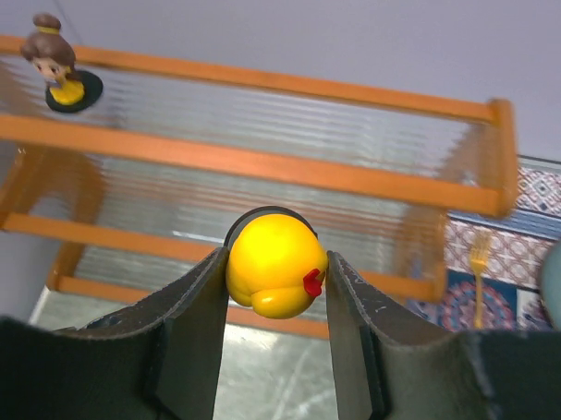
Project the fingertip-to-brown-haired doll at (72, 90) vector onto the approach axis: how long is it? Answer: 17.7 centimetres
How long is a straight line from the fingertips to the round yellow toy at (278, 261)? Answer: 2.8 centimetres
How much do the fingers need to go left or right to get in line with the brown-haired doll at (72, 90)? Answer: 17.5 centimetres to the left
